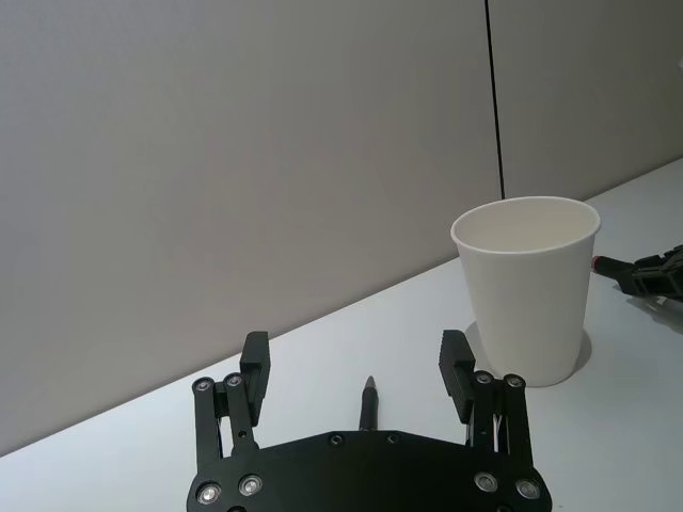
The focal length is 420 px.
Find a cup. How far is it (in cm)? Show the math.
Position in the image: (546, 266)
Edge pixels: (465, 278), (586, 298)
Apparent span = sqrt((586 - 465)**2 + (298 - 278)**2) = 123 px
True span ~ 7.6 cm
Depth = focal length * true span / apparent span = 420 * 7.6 / 123 = 26.0 cm
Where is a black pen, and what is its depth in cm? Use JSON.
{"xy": [370, 400], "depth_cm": 30.4}
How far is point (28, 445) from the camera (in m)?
0.37
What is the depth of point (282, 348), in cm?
40.6
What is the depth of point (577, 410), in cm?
26.5
